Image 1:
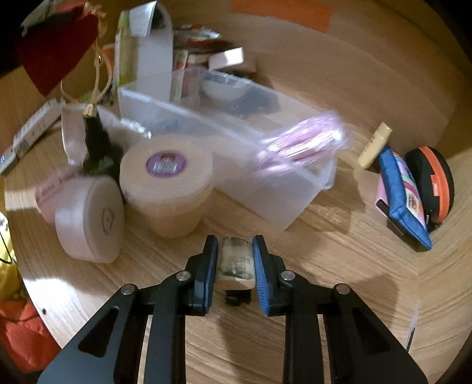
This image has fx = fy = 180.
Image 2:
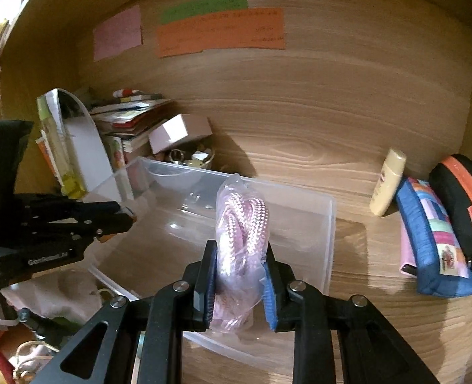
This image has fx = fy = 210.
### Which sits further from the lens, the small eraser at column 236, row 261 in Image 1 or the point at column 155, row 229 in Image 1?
the point at column 155, row 229 in Image 1

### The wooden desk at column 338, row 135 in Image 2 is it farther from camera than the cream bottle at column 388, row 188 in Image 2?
yes

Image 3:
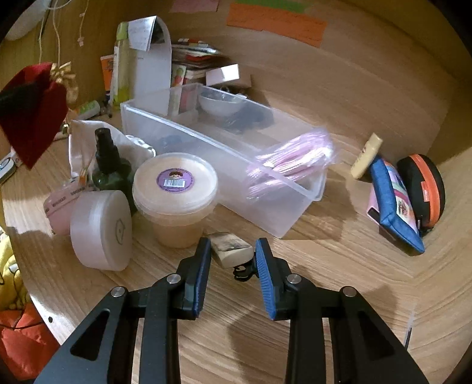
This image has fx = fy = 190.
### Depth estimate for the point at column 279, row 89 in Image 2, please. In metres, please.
0.259 m

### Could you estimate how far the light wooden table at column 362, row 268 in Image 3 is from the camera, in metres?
0.181 m

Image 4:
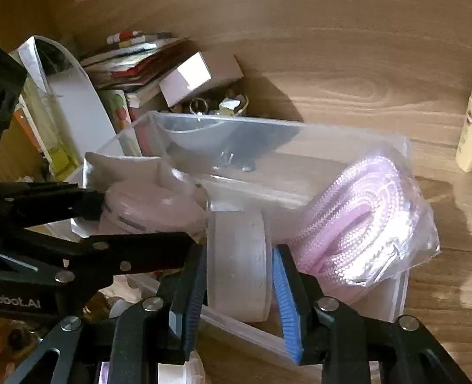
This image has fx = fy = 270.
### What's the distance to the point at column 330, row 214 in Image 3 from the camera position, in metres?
0.238 m

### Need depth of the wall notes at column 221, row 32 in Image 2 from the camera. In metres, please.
0.229 m

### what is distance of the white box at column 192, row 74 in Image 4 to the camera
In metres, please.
0.269 m

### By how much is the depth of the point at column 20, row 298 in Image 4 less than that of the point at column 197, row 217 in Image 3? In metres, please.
0.060 m

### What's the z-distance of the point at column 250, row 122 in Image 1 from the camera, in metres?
0.292 m

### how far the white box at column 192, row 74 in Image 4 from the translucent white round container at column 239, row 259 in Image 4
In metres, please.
0.215 m

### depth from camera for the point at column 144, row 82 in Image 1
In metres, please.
0.193 m

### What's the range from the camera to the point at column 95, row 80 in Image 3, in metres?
0.307 m

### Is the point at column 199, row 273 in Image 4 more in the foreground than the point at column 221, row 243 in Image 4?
yes

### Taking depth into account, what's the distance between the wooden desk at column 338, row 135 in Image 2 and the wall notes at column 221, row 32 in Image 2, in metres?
0.226 m

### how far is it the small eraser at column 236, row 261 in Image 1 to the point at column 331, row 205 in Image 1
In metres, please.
0.164 m

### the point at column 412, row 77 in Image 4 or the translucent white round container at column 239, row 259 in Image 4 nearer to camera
the translucent white round container at column 239, row 259 in Image 4

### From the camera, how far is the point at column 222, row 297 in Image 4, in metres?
0.127 m

